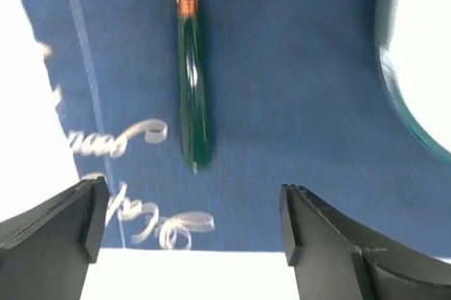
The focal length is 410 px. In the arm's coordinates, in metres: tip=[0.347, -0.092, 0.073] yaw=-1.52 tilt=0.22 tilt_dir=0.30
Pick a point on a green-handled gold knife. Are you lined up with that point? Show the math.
Green-handled gold knife: pixel (197, 144)
Spot straight below the gripper: (201, 109)
Error right in the image ≈ -0.003 m
Error up in the image ≈ -0.021 m
Image right, in the arm's axes = (cos(yaw), sin(yaw)) = (cos(-1.52), sin(-1.52)) = (0.051, -0.999)
Image up, in the arm's axes = (-sin(yaw), cos(yaw)) = (0.999, 0.051)
Move = error right · image right + error up · image up = -0.003 · (0.051, -0.999) + (-0.021) · (0.999, 0.051) = (-0.021, 0.002) m
Goal = tip + move = (0.347, -0.092) + (-0.021, 0.002) = (0.326, -0.090) m
Length of the move = √((-0.021)² + 0.002²) = 0.021 m
Lined up (within 0.02 m)? 0.021 ≥ 0.02, so no
